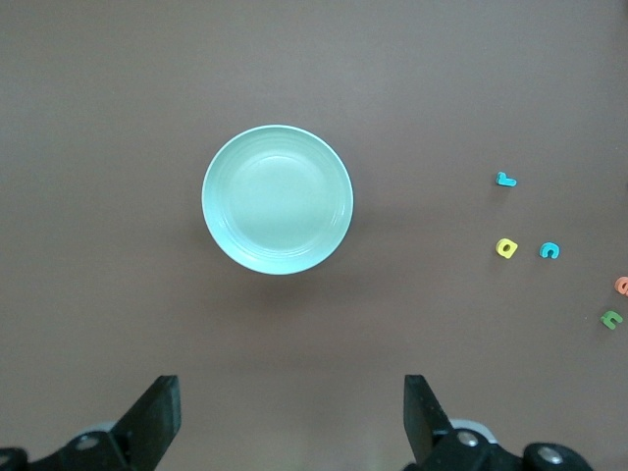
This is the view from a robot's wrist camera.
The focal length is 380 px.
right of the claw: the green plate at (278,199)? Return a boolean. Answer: false
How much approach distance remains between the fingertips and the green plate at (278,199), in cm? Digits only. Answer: 36.5
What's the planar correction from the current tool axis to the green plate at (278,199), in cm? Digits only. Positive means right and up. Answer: [-4.3, 8.5]
